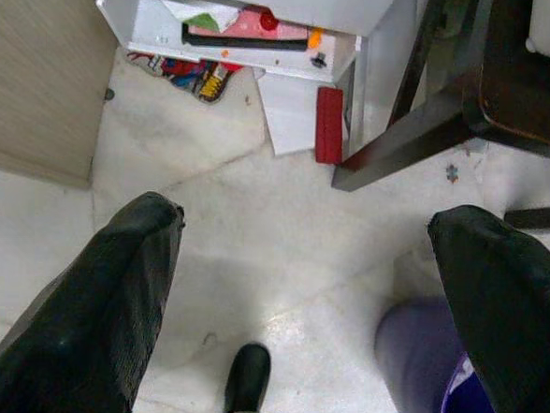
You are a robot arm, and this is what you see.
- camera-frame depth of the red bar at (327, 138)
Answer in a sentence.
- That's 69.3 centimetres.
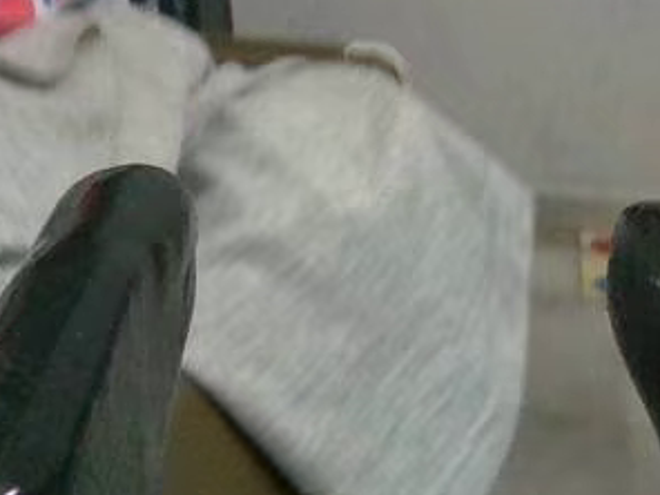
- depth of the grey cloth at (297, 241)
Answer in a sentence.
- That's 29.0 centimetres.
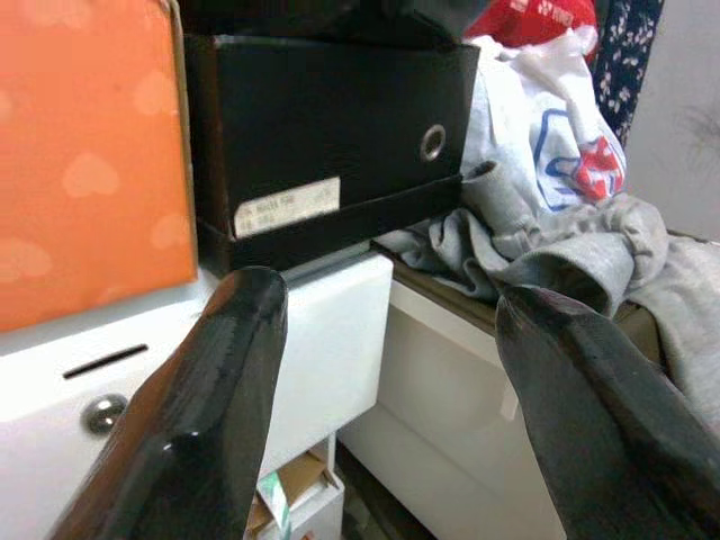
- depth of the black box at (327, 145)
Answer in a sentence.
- That's 26.0 centimetres.
